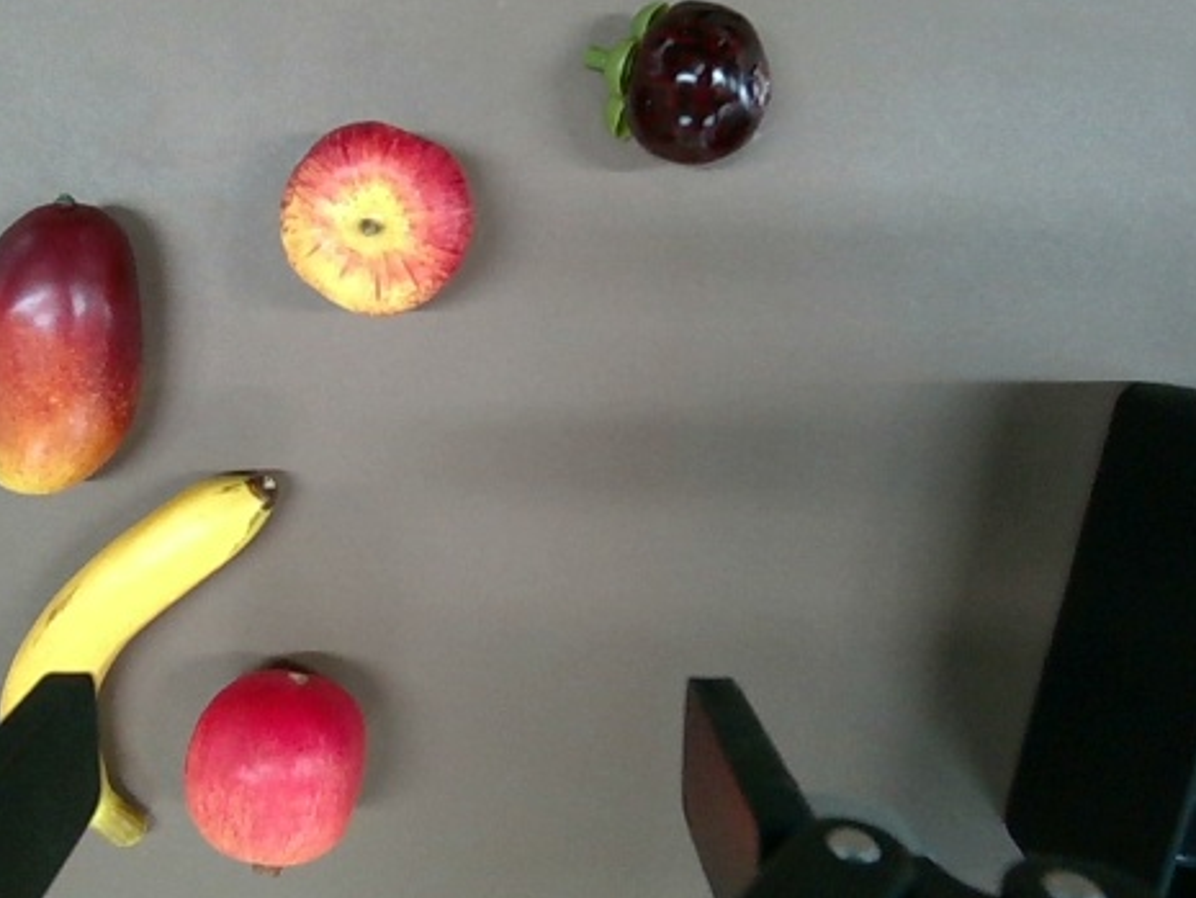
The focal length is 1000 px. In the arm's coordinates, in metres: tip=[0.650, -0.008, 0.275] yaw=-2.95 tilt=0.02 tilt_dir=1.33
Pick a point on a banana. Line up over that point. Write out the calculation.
Banana: at (135, 587)
Spot straight below the gripper: (436, 425)
Error right in the image: about -0.126 m
Error up in the image: about -0.062 m
Image right, in the arm's axes = (cos(yaw), sin(yaw)) = (cos(-2.95), sin(-2.95)) = (-0.982, -0.190)
Image up, in the arm's axes = (-sin(yaw), cos(yaw)) = (0.190, -0.982)
Move = error right * image right + error up * image up = -0.126 * (-0.982, -0.190) + (-0.062) * (0.190, -0.982) = (0.112, 0.085) m
Target = tip + move = (0.650, -0.008) + (0.112, 0.085) = (0.762, 0.077) m
Length of the move = sqrt(0.112^2 + 0.085^2) = 0.141 m
Lined up before the move (within 0.02 m)? 0.141 >= 0.02, so no
